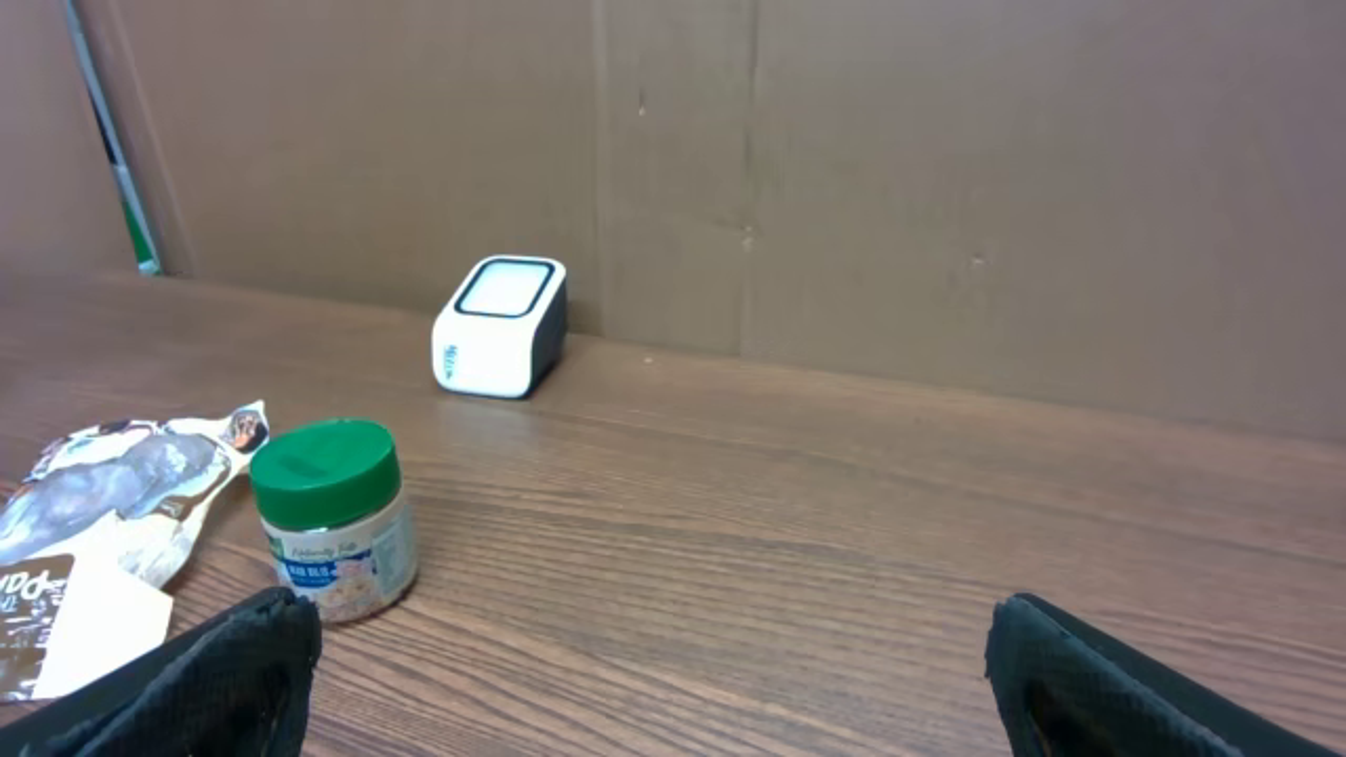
Input: In this picture, how far from the camera is the jar?
(a) 14.9 cm
(b) 31.2 cm
(c) 65.1 cm
Output: b
Input: What gripper opening do I need for the scanner?
(a) 19.7 cm
(b) 11.7 cm
Output: b
Input: The pouch or the scanner, which one's closer?
(a) the scanner
(b) the pouch
Output: b
